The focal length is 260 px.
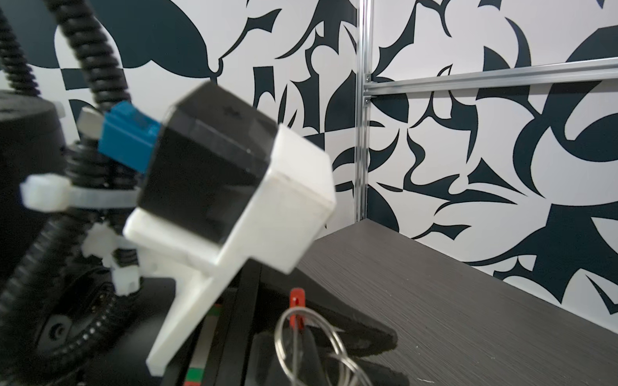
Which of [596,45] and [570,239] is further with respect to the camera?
[570,239]

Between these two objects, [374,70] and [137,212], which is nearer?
[137,212]

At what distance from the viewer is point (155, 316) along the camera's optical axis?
10.6 centimetres

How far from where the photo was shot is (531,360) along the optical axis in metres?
0.435

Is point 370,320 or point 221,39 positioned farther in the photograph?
point 221,39

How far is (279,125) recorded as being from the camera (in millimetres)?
80

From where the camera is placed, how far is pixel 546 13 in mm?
492

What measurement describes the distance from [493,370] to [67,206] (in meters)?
0.556

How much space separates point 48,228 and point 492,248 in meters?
0.777

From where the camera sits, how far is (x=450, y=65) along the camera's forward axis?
0.637 metres

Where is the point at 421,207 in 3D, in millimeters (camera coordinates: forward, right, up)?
(778, 323, -40)

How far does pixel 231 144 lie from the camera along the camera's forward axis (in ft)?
0.192

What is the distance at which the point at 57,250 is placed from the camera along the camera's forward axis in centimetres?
6.8

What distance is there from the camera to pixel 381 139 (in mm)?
850

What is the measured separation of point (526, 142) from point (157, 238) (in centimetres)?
69.6

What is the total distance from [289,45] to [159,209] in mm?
716

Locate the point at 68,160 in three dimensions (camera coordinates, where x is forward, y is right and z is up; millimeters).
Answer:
(69, -66, 8)
